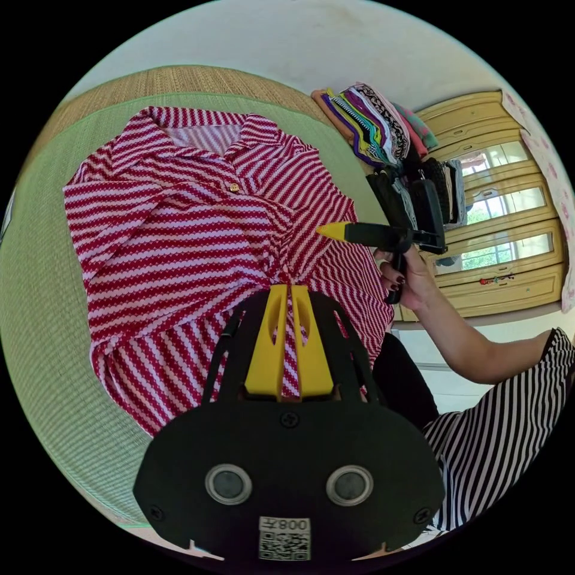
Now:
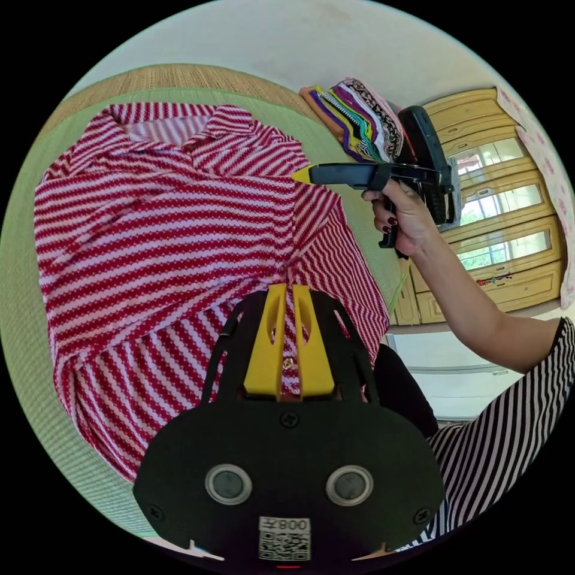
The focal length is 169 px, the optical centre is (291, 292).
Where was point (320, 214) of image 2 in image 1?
[336, 217]
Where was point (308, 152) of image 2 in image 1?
[325, 159]
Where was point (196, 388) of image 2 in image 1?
hidden
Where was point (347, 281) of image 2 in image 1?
[358, 274]
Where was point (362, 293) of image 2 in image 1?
[371, 286]
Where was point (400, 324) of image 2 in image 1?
[405, 321]
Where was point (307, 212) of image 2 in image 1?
[326, 217]
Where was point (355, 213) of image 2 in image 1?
[365, 215]
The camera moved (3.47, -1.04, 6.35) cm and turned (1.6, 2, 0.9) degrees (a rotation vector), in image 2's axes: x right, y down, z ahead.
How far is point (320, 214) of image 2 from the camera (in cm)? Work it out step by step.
In image 1: (336, 217)
Lens distortion: small
With the camera's turn undone = (336, 217) rotated by (-1.6, -2, -0.9) degrees = (328, 223)
Disparity in y = 223 − 214 = 9 px, too small to triangulate
Estimated depth ≈ 32.4 cm
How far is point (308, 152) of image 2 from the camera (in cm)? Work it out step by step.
In image 1: (325, 159)
Lens distortion: too large to triangulate
Estimated depth ≈ 37.7 cm
